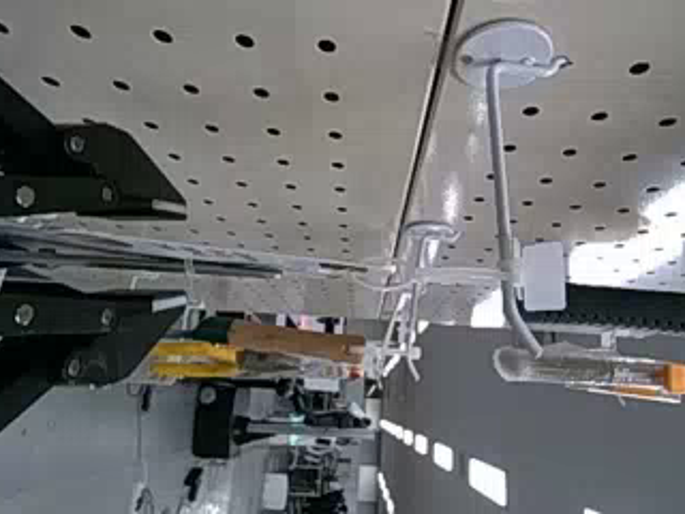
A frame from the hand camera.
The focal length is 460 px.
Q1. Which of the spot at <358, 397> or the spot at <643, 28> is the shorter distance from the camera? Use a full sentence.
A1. The spot at <358, 397> and the spot at <643, 28> differ in depth, and the closer of them is the spot at <643, 28>.

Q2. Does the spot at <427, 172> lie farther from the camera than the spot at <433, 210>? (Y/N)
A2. N

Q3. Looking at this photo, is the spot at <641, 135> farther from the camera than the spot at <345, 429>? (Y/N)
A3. N

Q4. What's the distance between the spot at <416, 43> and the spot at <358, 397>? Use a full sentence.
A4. The real-world distance between the spot at <416, 43> and the spot at <358, 397> is approximately 162.2 inches.

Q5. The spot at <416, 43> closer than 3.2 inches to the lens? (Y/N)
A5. N

